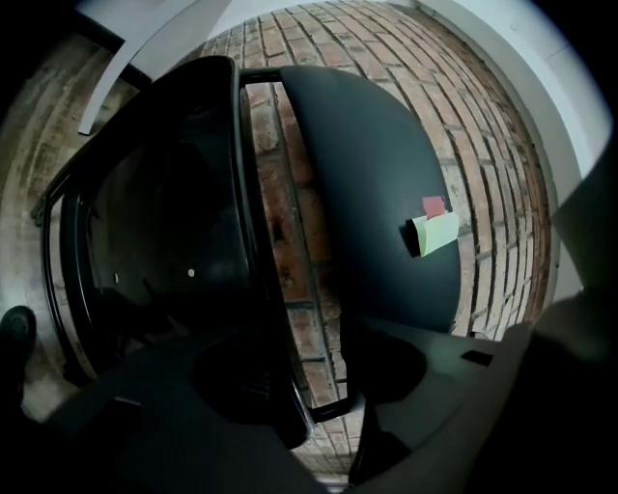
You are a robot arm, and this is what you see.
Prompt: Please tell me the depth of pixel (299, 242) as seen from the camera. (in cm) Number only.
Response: 20.5

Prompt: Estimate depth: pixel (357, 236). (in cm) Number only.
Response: 13.1

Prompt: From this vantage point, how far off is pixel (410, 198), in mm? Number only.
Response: 125

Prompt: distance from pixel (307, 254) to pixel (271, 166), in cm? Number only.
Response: 14.4

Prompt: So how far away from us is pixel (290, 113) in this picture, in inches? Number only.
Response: 7.6

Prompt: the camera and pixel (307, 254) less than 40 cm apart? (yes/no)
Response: yes

